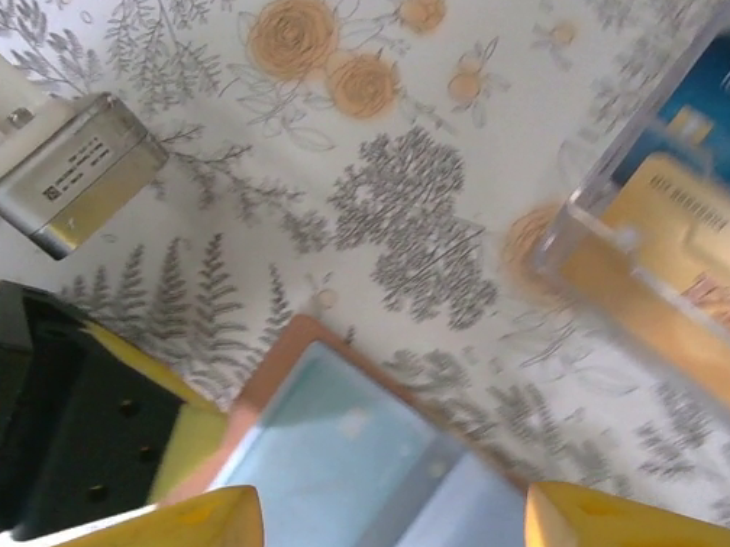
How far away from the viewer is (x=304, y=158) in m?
0.242

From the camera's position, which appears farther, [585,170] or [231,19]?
[231,19]

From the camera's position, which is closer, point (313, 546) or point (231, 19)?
point (313, 546)

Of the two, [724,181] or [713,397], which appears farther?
[713,397]

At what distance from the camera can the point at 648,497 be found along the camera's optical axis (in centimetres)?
19.2

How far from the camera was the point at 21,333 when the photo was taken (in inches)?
5.59

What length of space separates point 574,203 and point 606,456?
0.300 ft

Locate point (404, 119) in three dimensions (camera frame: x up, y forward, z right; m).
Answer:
(0.063, 0.234, 0.017)

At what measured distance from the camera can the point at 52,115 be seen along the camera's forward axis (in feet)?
0.466

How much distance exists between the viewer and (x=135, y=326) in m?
0.250

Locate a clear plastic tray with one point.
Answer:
(580, 232)

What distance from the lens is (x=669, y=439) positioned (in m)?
0.193

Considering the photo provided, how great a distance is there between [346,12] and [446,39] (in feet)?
0.152

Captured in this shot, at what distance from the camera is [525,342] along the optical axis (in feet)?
0.687

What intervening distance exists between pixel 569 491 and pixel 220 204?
200mm

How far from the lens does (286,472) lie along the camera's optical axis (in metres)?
0.213

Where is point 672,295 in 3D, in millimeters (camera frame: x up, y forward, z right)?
(-7, 178, 100)

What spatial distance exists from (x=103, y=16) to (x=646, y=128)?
0.249 m
